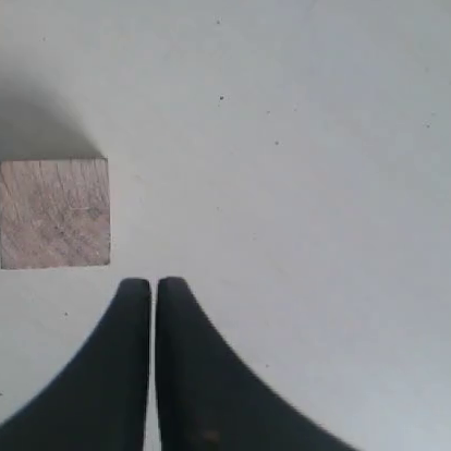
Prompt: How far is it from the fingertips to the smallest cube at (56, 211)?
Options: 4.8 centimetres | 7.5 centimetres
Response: 7.5 centimetres

